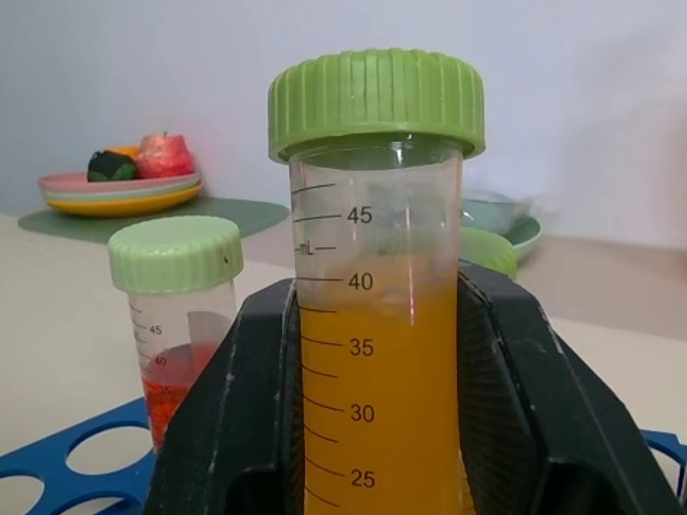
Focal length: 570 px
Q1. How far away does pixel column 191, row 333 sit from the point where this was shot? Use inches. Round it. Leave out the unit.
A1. 6

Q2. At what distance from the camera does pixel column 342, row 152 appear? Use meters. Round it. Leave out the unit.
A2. 0.08

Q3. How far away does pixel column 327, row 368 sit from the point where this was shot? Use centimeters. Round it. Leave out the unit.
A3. 9

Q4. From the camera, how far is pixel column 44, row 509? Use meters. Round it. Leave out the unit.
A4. 0.15

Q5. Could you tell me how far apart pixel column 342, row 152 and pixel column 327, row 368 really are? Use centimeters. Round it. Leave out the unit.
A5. 3

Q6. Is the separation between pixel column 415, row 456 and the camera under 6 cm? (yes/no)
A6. No.

